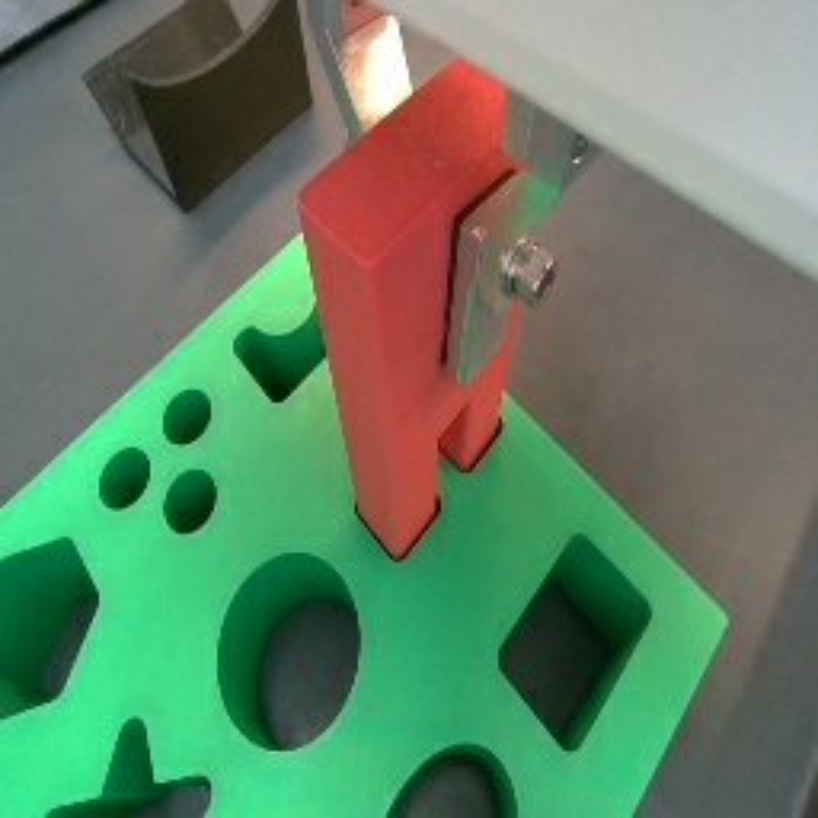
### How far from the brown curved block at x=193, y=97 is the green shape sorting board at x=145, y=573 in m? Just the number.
0.227

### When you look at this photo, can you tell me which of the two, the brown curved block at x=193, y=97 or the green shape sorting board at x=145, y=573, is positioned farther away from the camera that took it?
brown curved block

